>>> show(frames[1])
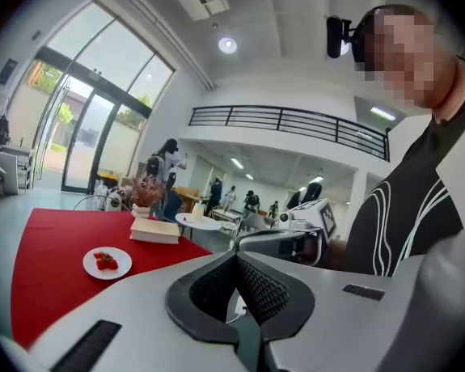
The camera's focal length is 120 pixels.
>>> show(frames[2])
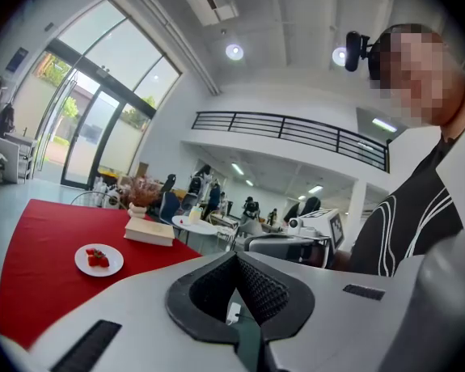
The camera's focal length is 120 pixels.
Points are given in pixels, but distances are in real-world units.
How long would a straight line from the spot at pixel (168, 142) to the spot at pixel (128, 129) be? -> It comes to 4.0ft.
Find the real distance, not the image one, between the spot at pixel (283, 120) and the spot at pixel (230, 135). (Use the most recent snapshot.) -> It comes to 5.0ft.
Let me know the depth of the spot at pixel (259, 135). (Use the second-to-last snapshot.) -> Roughly 9.7ft.
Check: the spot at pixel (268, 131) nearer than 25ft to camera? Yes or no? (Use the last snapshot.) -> Yes.
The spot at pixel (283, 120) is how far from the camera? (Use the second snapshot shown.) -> Maybe 10.0ft.
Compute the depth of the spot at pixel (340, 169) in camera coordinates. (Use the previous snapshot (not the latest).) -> 9.8ft.
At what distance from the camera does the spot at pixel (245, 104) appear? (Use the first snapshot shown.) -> The camera is 11.2ft from the spot at pixel (245, 104).
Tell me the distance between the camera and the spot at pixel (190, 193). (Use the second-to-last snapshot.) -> Looks like 14.8ft.
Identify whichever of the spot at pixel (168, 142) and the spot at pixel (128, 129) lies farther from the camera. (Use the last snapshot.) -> The spot at pixel (168, 142) sits farther back.
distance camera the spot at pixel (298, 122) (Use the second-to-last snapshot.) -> Around 9.2ft.
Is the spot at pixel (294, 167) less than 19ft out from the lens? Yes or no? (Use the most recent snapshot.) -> Yes.
